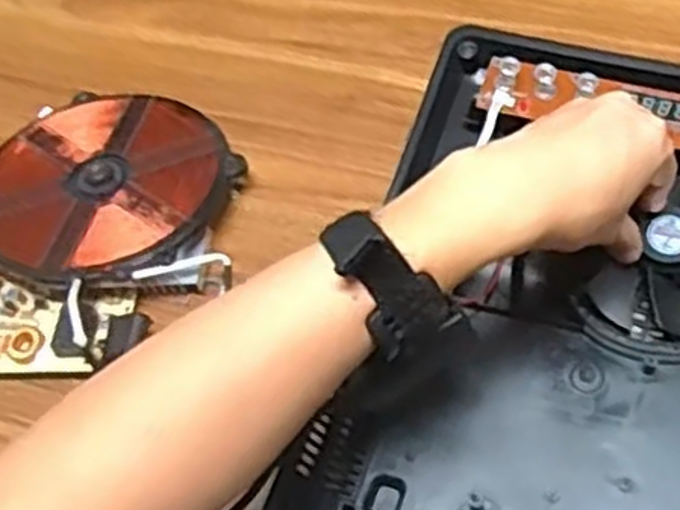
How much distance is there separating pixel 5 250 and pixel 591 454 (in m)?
0.37

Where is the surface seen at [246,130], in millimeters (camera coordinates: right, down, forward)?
(-60, -83, 661)

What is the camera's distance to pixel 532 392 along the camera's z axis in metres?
0.52

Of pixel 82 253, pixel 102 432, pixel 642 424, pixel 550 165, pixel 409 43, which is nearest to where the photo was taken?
pixel 102 432

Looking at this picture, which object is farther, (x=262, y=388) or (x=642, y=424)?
(x=642, y=424)

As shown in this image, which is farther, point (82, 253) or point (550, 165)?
point (82, 253)

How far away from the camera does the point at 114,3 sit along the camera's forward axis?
0.74 m

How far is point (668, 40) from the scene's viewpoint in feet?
2.10

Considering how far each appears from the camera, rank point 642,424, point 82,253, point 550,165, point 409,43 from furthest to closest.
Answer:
point 409,43
point 82,253
point 642,424
point 550,165

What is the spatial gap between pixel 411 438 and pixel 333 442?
44 mm

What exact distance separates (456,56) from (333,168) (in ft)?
0.36

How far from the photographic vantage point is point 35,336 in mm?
595

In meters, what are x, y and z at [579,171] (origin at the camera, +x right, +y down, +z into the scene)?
(0.109, -0.038, 0.426)

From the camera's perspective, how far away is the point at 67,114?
675 mm

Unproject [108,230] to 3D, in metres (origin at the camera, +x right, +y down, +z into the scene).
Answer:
(-0.138, -0.014, 0.608)

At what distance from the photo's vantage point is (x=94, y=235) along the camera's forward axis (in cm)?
60.9

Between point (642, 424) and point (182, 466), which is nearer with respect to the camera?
point (182, 466)

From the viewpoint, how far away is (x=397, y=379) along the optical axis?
53.5cm

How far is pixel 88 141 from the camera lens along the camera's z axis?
2.154 ft

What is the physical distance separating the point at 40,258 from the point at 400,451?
24.5cm

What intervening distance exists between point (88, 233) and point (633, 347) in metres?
0.34

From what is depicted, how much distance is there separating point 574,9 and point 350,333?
0.38 meters

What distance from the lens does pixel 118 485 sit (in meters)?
0.36
